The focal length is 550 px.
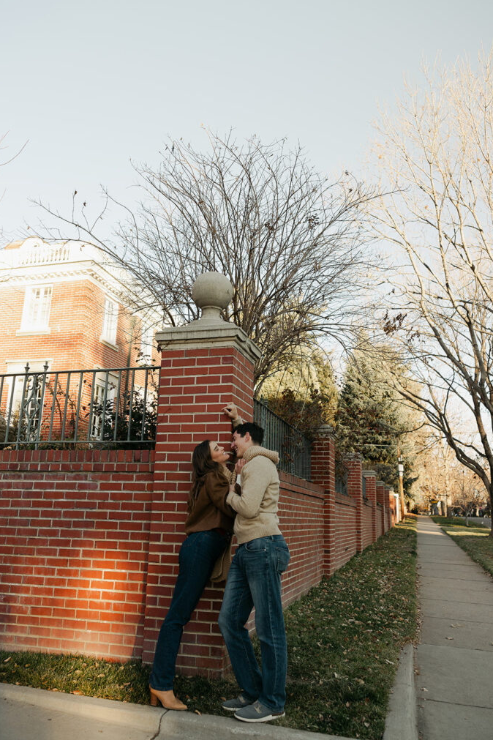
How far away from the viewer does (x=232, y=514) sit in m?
4.04

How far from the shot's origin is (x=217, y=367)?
15.4 ft

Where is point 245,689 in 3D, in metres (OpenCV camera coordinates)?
(-0.01, 2.14, 3.68)

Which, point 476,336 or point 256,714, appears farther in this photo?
point 476,336

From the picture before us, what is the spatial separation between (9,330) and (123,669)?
17.0 meters

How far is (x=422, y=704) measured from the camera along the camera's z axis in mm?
4357

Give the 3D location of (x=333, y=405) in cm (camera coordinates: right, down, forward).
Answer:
(254, 102, 1598)

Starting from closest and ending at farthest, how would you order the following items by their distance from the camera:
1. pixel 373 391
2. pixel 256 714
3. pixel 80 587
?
pixel 256 714
pixel 80 587
pixel 373 391

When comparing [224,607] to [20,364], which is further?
[20,364]

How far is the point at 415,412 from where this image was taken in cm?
3080

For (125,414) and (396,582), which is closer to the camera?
(125,414)

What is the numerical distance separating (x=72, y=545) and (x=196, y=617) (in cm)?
138

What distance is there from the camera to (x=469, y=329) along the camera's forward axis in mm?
16514

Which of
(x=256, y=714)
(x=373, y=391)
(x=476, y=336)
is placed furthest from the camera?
(x=476, y=336)

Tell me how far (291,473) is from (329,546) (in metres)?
2.67

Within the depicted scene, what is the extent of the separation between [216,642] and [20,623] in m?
1.92

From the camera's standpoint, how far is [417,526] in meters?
34.7

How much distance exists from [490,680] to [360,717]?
6.64 ft

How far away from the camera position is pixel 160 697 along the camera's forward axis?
144 inches

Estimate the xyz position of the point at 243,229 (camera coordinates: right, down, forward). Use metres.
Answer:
(-0.04, -2.23, 8.72)

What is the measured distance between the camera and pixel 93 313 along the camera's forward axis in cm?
1879

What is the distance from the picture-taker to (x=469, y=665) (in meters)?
5.41

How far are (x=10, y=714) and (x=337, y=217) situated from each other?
25.7ft
